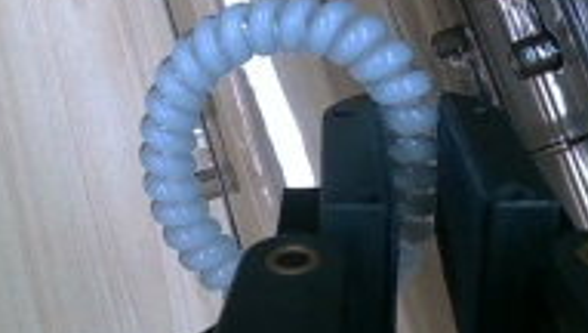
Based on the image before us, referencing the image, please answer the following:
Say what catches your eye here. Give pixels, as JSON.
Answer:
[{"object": "pale blue coil ring", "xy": [226, 94]}]

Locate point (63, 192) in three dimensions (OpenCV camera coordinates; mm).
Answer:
(-84, 9, 255)

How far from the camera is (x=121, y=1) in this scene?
26.0 cm

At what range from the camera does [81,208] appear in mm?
254

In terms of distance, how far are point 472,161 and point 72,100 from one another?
0.205 metres

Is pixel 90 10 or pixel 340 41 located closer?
pixel 340 41

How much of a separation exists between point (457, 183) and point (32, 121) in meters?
0.208

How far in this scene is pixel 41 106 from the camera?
258 mm

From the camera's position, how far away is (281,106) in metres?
0.252

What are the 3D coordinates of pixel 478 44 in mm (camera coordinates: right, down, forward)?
(64, -42, 225)

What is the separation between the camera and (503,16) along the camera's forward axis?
0.165m

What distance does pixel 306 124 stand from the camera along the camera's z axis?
25.1 cm

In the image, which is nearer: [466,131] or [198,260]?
[466,131]

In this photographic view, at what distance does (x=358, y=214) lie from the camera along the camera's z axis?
78 millimetres

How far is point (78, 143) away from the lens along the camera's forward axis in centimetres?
25.6

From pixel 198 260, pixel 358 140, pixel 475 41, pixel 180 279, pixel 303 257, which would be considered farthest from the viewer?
pixel 180 279

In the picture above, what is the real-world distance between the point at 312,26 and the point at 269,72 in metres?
0.154

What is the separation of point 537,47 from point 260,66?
0.391 ft
